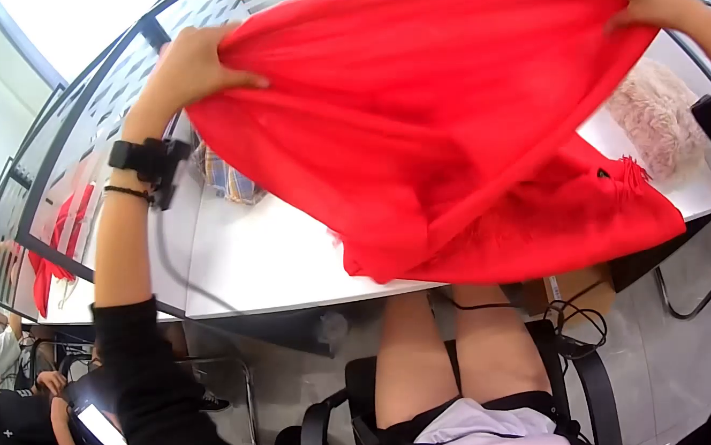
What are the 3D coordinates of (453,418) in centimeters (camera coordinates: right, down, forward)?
(14.0, 29.4, 41.3)

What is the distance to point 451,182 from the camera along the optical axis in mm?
417

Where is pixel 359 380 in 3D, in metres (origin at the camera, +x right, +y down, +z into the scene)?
(0.002, 0.324, 0.627)

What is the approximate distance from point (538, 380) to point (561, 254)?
0.266 meters

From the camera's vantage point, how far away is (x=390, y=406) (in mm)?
535

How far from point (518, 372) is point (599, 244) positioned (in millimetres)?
266

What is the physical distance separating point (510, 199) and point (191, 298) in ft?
1.770

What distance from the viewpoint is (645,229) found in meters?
0.336

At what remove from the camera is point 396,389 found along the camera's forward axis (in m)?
0.547

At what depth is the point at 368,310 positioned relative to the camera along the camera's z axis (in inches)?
40.29

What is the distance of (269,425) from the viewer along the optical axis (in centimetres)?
108.9

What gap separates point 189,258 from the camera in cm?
56.8

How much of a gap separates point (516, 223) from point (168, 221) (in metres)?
0.562

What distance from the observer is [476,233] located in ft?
1.387

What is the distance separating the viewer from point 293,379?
3.957ft

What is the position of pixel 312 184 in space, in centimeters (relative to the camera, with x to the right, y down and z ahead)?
(-4.6, -4.0, 34.8)
